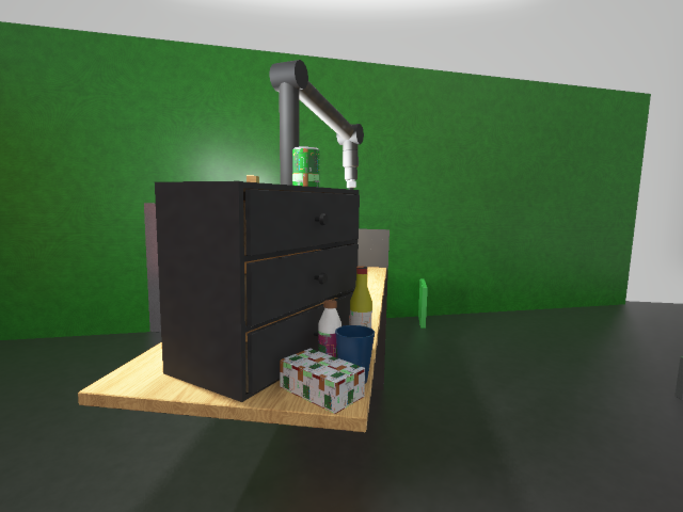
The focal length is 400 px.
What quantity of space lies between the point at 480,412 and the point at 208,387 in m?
1.937

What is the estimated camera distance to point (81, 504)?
5.124 feet

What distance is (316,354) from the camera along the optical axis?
87.9cm

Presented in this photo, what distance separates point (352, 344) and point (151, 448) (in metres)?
1.608

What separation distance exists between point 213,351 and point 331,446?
1380 millimetres

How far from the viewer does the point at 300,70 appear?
4.178 ft

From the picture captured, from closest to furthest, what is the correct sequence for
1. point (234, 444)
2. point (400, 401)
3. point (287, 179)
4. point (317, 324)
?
point (317, 324) < point (287, 179) < point (234, 444) < point (400, 401)

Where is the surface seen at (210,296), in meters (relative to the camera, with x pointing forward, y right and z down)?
(0.804, -0.266, 0.081)

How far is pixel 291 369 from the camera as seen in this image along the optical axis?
82.6 cm

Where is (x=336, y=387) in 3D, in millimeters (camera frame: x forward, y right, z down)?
(749, -9, 249)

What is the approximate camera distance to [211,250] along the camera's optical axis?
31.03 inches

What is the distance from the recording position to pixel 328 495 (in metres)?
1.633

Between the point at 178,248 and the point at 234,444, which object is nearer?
the point at 178,248

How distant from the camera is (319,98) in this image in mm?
1434

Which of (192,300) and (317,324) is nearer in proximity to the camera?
(192,300)

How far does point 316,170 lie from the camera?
1084 millimetres

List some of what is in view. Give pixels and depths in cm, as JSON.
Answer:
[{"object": "box", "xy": [322, 380], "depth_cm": 76.8}, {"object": "cup", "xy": [355, 347], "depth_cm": 84.8}, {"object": "can", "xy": [305, 166], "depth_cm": 106.9}]

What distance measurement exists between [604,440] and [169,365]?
7.290ft
